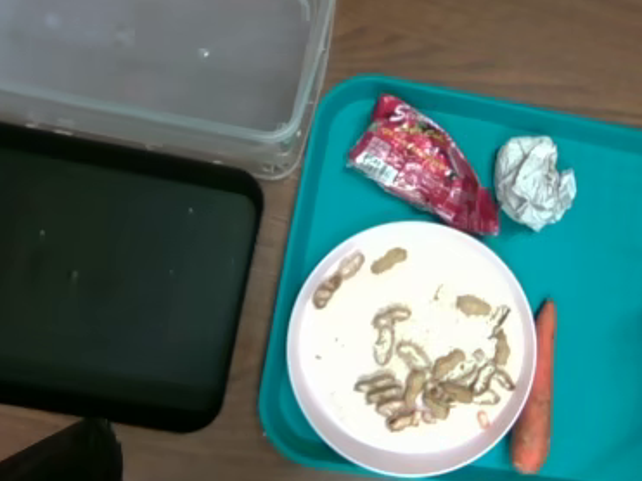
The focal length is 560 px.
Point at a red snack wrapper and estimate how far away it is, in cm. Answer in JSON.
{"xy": [405, 153], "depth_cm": 43.6}
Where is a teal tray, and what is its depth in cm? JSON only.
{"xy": [629, 263], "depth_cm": 46.4}
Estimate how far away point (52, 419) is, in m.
0.402
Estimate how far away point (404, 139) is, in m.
0.434
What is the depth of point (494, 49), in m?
0.480
